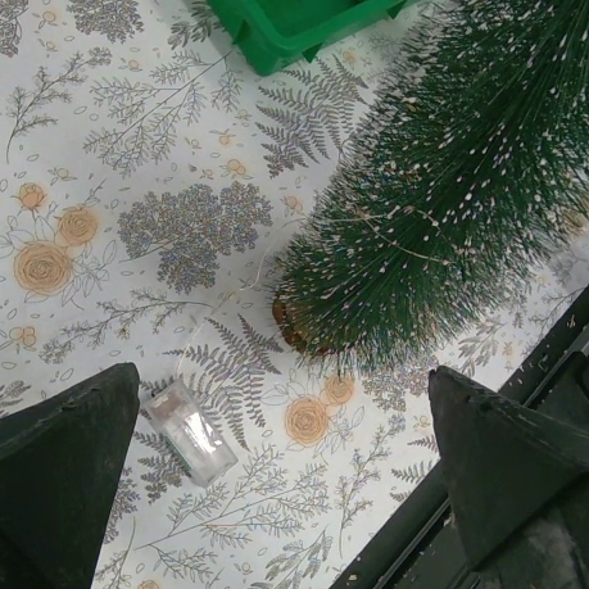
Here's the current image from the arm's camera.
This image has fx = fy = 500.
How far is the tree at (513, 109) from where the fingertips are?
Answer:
4.0 in
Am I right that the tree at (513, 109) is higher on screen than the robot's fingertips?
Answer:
yes
